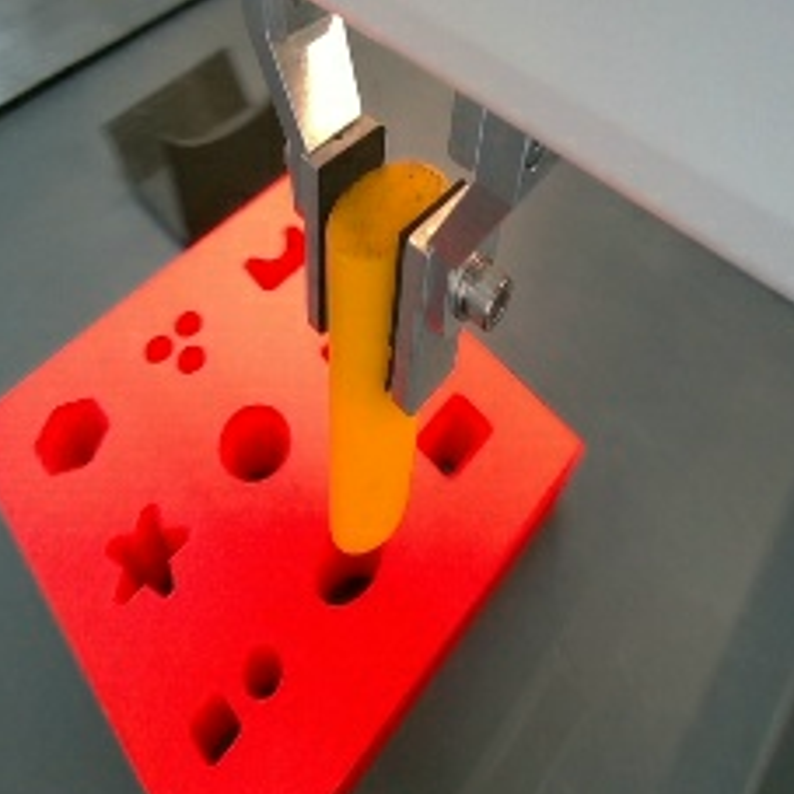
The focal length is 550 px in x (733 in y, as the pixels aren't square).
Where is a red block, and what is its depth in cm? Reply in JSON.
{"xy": [162, 477], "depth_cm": 26.9}
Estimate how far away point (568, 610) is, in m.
0.292
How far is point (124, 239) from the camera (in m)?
0.413
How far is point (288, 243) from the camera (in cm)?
34.7
